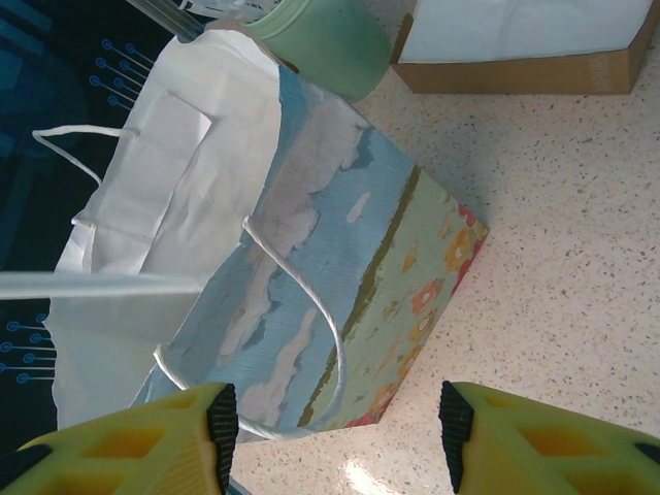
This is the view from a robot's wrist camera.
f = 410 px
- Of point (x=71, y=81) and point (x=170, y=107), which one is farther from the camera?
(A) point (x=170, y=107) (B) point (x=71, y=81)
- (B)
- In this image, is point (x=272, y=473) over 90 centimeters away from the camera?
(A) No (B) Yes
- (A)
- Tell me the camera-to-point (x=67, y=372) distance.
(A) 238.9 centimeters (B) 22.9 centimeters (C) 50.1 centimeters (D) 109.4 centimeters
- (B)
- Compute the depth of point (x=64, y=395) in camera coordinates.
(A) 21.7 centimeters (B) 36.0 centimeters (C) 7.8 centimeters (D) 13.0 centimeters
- (A)
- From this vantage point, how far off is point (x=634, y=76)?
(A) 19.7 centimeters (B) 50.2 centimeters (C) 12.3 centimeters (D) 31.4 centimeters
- (D)
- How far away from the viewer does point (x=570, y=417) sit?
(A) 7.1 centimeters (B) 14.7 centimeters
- (A)
